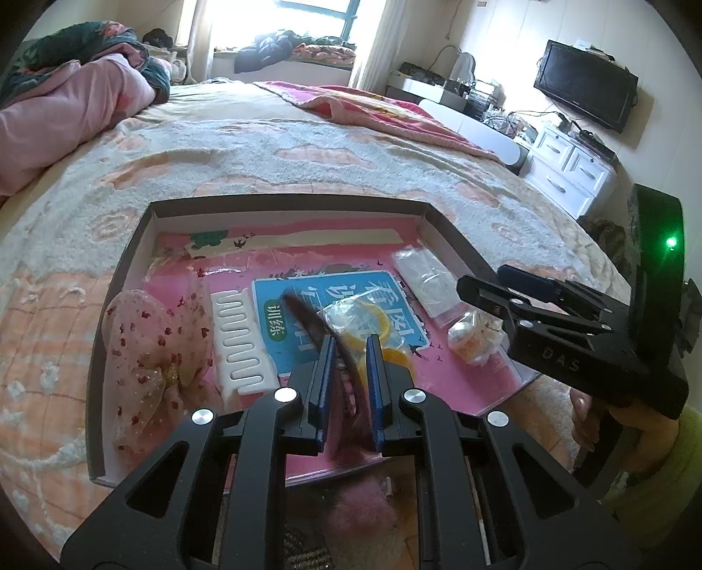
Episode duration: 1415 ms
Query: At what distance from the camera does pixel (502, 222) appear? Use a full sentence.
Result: Measured from the camera, pixel (502, 222) is 42.6 centimetres away.
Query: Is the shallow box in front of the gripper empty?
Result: No, it isn't empty.
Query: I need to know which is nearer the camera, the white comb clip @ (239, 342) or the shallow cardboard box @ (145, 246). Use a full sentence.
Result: Out of the white comb clip @ (239, 342) and the shallow cardboard box @ (145, 246), closest to the camera is the white comb clip.
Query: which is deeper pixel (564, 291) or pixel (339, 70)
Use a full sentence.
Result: Checking pixel (564, 291) against pixel (339, 70), the farther from the camera turns out to be pixel (339, 70).
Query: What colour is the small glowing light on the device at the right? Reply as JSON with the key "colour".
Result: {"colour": "green"}
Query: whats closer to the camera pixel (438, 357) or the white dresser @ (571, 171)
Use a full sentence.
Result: From the camera's viewpoint, the closer of pixel (438, 357) and the white dresser @ (571, 171) is pixel (438, 357).
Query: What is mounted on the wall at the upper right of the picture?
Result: It is a flat-screen television.
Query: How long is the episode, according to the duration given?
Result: The episode lasts 1415 ms.
